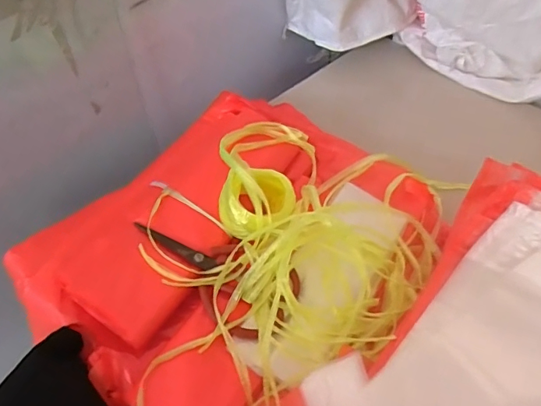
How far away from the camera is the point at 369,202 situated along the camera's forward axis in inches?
23.19

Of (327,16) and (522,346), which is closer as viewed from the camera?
(522,346)

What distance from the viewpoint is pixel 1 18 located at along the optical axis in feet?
1.624

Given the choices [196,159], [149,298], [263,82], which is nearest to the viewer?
[149,298]

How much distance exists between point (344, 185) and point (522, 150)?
1.512 ft

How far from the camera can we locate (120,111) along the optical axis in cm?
67.4

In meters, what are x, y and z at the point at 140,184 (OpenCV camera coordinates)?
(-0.181, -0.026, 0.643)

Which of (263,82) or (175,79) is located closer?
(175,79)

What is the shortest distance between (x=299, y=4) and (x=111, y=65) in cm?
37.7

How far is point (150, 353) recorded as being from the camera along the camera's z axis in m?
0.499

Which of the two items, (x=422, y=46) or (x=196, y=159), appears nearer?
(x=196, y=159)

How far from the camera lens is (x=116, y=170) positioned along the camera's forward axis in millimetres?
727

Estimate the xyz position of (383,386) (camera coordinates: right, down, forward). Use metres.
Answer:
(0.097, 0.159, 0.409)

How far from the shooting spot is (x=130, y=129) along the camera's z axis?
70.4 cm

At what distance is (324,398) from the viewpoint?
0.427 meters

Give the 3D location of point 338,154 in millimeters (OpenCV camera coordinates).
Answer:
(97, -69, 665)

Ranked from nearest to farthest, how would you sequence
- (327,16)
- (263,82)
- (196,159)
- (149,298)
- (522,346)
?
(522,346) < (149,298) < (196,159) < (327,16) < (263,82)

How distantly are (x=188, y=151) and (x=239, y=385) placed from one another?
35.1 cm

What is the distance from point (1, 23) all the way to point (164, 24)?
0.743 ft

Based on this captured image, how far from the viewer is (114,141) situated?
69.5cm

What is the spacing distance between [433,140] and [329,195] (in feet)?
1.358

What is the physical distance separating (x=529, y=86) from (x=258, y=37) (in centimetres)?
46.2

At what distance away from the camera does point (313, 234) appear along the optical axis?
52.4cm
